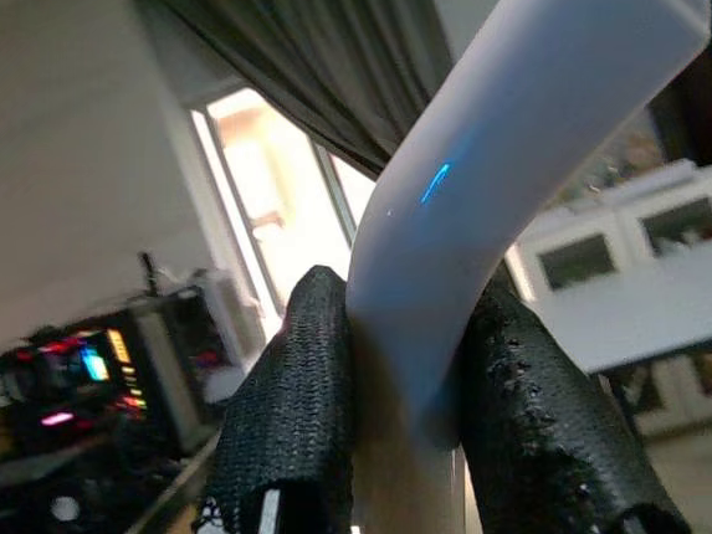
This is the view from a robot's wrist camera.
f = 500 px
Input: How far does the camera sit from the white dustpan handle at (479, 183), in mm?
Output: It's roughly 65mm from the lens.
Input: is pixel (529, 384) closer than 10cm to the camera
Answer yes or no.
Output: Yes.
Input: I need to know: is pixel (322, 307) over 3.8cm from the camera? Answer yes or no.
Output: Yes.
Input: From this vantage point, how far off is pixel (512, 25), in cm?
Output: It's roughly 6cm from the lens.
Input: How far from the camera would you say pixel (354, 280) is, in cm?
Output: I'd estimate 8cm.
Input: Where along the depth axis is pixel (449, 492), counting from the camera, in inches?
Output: 3in, roughly.
